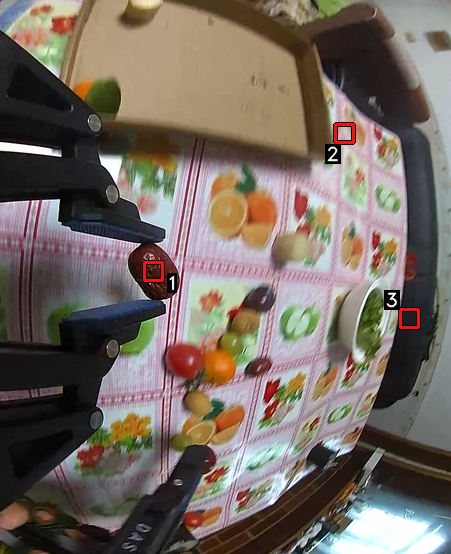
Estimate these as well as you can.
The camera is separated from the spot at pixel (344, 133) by 33cm.
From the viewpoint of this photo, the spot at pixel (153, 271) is 12cm away.
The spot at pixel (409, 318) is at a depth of 109cm.
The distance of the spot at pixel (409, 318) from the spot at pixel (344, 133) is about 125cm.
